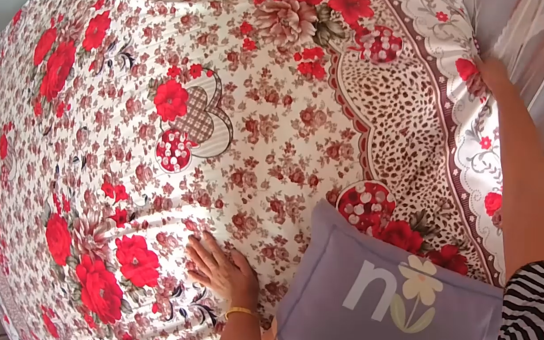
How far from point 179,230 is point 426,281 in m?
0.44

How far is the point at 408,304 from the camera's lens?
1.063ft

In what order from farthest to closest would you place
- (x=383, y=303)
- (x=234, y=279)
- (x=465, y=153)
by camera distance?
(x=234, y=279), (x=465, y=153), (x=383, y=303)

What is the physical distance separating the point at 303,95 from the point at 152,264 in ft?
1.44

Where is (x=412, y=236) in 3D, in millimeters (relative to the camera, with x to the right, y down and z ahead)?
(242, 124, 425)

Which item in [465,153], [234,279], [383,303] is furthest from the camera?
[234,279]

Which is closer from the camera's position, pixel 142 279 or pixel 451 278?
pixel 451 278

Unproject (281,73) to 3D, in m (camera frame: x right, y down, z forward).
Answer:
(0.014, -0.172, 0.469)

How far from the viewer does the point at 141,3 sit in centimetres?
50.6

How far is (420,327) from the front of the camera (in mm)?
311

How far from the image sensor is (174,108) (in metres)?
0.49

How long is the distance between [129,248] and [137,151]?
0.20 metres

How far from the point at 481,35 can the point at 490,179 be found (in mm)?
288

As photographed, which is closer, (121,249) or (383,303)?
(383,303)

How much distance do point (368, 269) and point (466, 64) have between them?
1.286 ft

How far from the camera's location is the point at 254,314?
16.32 inches

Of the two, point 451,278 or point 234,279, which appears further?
point 234,279

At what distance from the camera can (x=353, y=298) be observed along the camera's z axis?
1.090 feet

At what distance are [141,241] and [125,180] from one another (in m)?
0.12

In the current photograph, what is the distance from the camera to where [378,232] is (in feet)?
1.40

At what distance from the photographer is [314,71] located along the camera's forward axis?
45.4 cm

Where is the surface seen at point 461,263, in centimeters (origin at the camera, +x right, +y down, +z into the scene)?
(33.8, 18.6, 39.5)

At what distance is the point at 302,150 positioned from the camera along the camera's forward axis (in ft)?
1.50
